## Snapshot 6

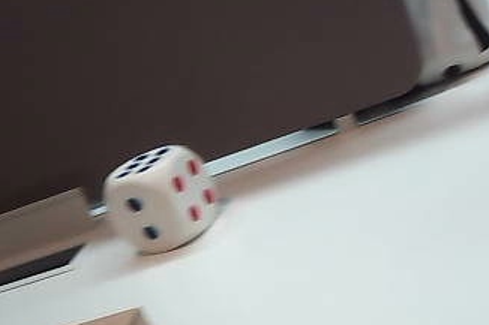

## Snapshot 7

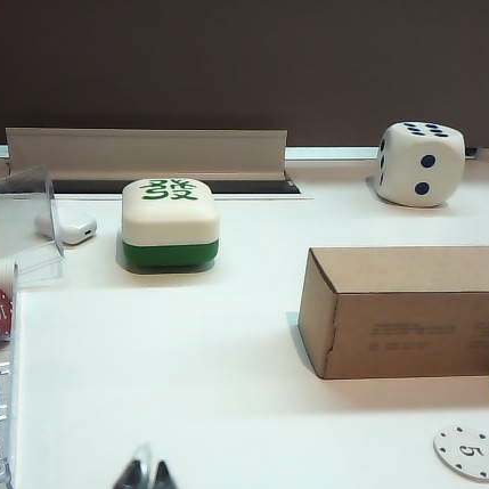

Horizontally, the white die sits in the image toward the right.
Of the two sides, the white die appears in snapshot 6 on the left.
